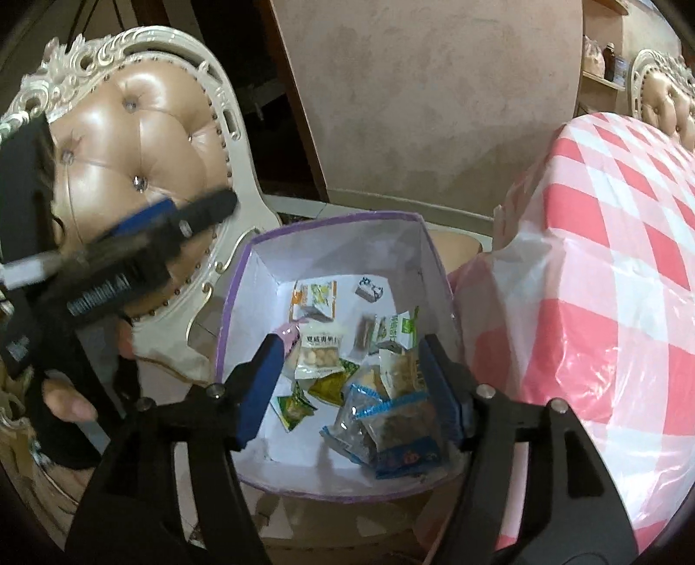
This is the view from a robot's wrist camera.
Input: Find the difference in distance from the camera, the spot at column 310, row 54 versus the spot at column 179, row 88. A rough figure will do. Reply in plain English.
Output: by 15 in
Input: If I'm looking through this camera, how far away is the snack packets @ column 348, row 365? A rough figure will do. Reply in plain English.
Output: Roughly 12 in.
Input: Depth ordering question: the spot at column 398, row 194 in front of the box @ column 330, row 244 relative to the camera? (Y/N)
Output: N.
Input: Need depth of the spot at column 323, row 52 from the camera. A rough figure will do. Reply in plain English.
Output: It's 25 in away.
